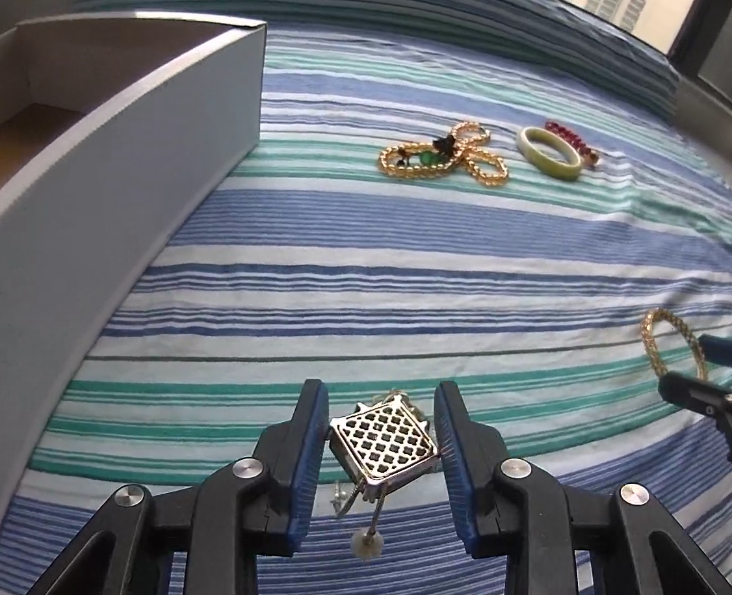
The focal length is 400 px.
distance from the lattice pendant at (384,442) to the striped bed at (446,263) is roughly 0.16 m
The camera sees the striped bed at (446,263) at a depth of 0.25 m.
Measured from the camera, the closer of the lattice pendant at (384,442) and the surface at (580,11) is the lattice pendant at (384,442).
